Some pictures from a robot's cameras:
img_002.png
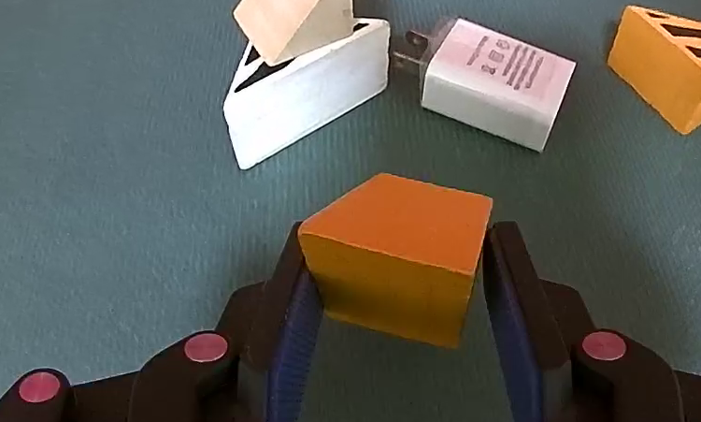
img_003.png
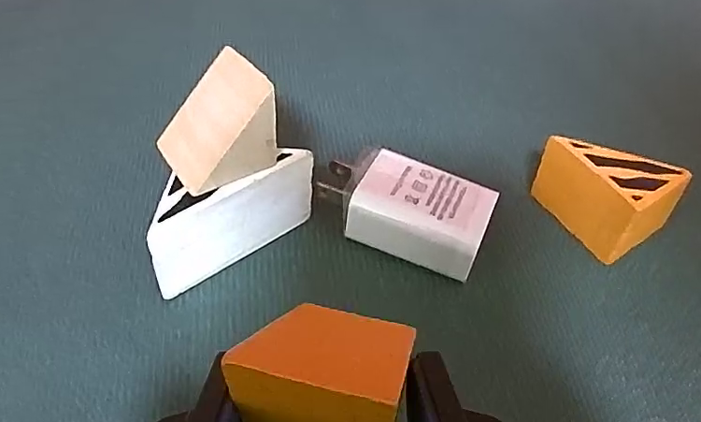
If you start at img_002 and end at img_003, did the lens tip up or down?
Up.
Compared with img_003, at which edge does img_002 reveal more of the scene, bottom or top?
Bottom.
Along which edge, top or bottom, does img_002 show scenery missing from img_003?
Bottom.
